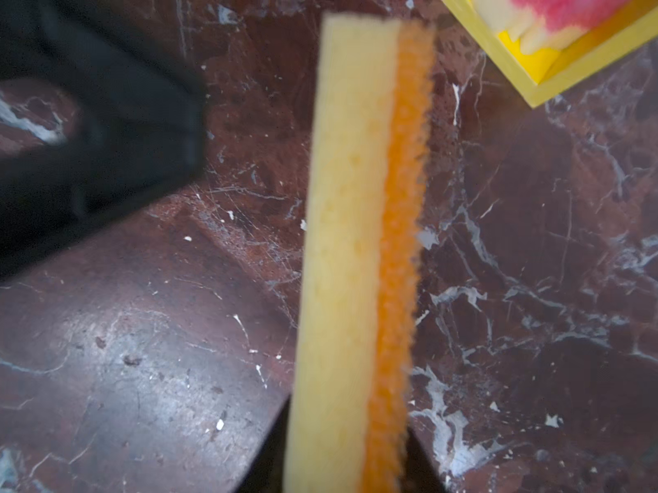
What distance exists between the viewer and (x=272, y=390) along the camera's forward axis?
0.526 feet

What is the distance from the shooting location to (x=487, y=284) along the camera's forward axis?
18.9 centimetres

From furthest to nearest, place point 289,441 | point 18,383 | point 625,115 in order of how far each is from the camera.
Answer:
1. point 625,115
2. point 18,383
3. point 289,441

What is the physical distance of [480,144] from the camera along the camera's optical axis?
7.61 inches

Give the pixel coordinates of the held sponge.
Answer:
[353, 256]

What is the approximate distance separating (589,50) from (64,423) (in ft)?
1.12

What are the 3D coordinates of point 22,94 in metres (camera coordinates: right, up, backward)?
(-0.155, 0.072, -0.146)

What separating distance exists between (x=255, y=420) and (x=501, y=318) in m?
0.17

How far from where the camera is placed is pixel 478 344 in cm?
18.6

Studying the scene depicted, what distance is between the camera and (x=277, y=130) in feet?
0.55

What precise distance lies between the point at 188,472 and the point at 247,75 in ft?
0.69

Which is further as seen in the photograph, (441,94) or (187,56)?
(441,94)

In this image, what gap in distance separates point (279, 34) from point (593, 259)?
0.27m

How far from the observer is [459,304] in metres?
0.18

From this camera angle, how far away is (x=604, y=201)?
0.693ft

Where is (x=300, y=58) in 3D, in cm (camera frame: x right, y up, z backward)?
(-1.8, 10.8, -17.3)

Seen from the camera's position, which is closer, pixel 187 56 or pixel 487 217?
pixel 187 56

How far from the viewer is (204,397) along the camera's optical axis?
0.15 meters
